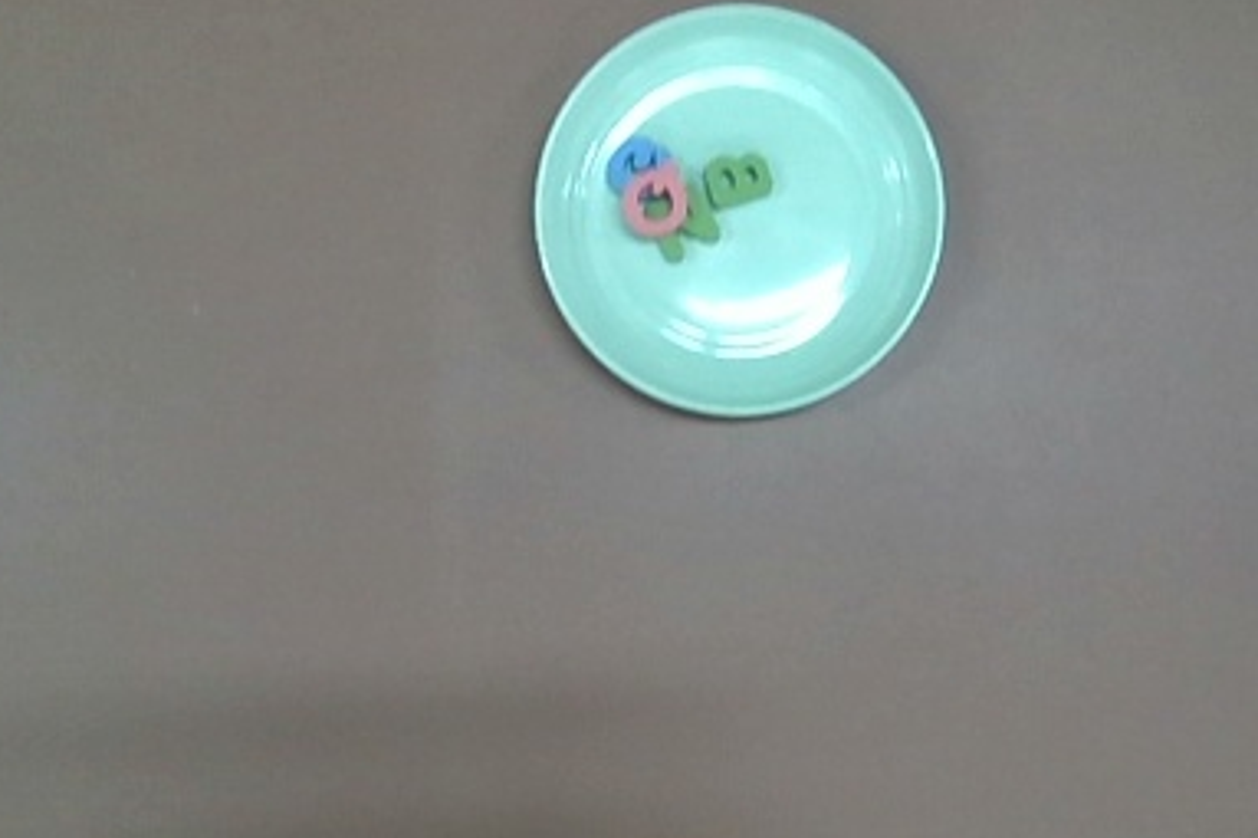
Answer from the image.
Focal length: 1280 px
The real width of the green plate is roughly twenty centimetres.
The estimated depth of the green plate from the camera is sixty-three centimetres.
